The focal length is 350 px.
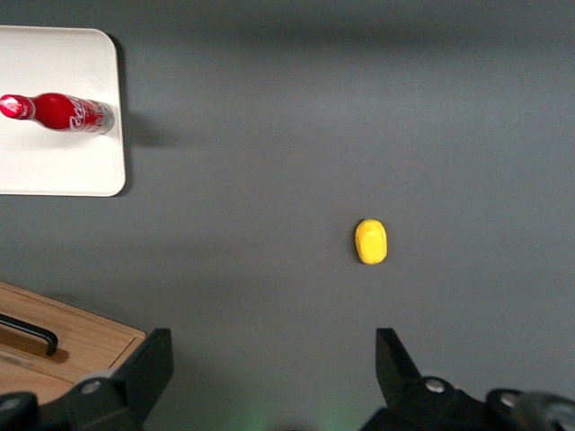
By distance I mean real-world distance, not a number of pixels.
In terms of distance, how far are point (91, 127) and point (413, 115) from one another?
1.689ft

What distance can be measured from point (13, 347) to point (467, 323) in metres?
0.762

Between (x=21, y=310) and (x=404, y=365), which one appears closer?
(x=404, y=365)

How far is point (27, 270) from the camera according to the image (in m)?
0.628

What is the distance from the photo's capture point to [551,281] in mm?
648

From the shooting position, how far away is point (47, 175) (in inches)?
23.34

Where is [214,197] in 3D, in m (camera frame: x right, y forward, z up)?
(-0.135, 0.604, 0.031)

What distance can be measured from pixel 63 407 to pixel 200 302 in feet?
1.883

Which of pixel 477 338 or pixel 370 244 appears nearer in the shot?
pixel 370 244

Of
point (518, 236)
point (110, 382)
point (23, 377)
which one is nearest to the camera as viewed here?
point (110, 382)

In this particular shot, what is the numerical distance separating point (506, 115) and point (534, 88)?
0.199ft

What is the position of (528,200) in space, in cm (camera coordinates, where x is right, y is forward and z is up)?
(42.4, 61.4, 2.7)

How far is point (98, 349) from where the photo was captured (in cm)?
56.8

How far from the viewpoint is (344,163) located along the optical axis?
1.953 feet

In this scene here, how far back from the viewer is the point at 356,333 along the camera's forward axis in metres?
0.663

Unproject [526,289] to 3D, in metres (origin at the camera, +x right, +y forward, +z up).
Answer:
(0.444, 0.650, -0.140)

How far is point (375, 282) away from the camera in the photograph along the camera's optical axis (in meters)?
0.642

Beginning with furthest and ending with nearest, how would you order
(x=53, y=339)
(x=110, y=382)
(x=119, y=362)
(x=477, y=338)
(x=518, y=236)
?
1. (x=477, y=338)
2. (x=518, y=236)
3. (x=119, y=362)
4. (x=53, y=339)
5. (x=110, y=382)

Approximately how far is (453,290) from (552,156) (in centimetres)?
29.1

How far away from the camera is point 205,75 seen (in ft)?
1.845

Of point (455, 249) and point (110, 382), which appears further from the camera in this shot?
point (455, 249)

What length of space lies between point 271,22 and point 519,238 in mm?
574

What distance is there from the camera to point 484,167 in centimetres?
60.0
